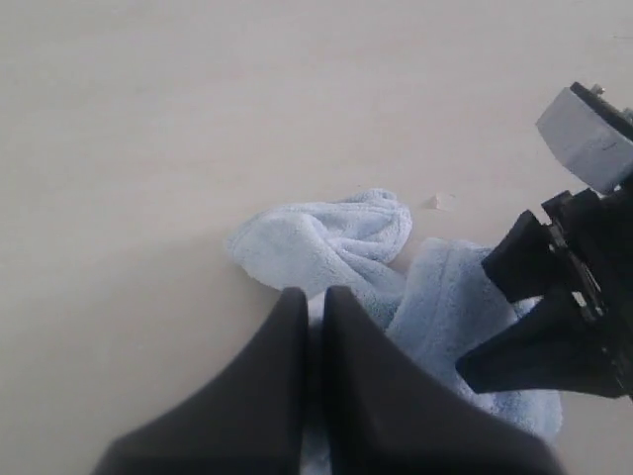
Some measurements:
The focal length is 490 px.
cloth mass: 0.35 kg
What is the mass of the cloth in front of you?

0.35 kg

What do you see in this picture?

A crumpled pale blue cloth lies on a plain beige surface, with dark gripper fingers in the foreground and part of a black and grey gripper at the right.

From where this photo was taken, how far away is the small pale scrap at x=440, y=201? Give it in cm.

About 45.6 cm from the camera.

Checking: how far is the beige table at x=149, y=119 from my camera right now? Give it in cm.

I'd say 51.6 cm.

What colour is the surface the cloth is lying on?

Beige

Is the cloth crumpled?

Yes, the cloth is crumpled.

